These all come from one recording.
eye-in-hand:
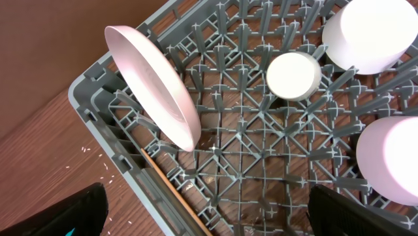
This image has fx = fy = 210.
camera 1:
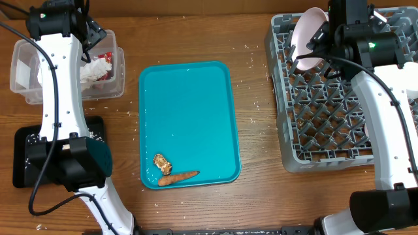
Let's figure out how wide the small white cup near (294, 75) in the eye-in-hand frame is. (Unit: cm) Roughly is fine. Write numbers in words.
Seven centimetres

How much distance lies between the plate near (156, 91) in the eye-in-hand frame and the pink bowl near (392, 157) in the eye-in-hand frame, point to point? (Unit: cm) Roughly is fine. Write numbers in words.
Thirty-two centimetres

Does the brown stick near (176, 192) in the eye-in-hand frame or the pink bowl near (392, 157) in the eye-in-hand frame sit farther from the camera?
The brown stick

